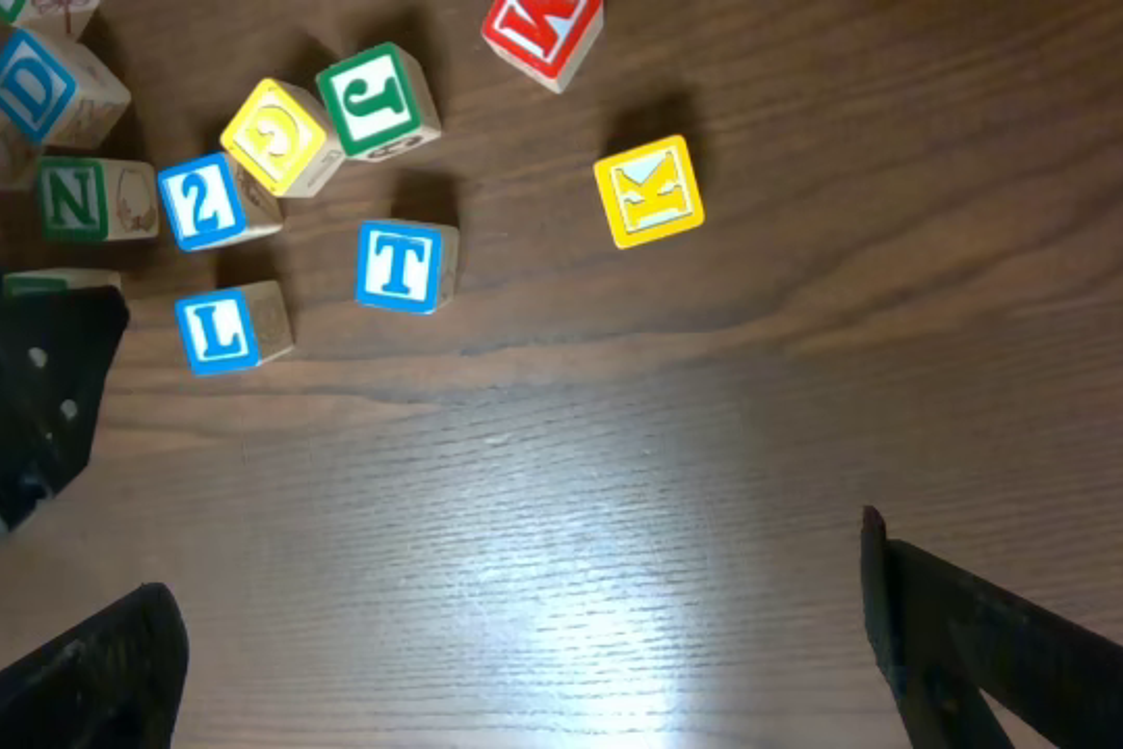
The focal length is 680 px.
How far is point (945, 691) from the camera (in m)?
0.08
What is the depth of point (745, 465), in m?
0.27
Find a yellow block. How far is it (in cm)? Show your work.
Pixel: (273, 138)
Opposite edges: (246, 166), (311, 96)
Apparent span = √((311 - 246)² + (166 - 96)²) = 96 px
Real span ≈ 3.4 cm
Depth = focal length · real span / apparent span = 680 · 3.4 / 96 = 24.1 cm
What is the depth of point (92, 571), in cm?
33.6
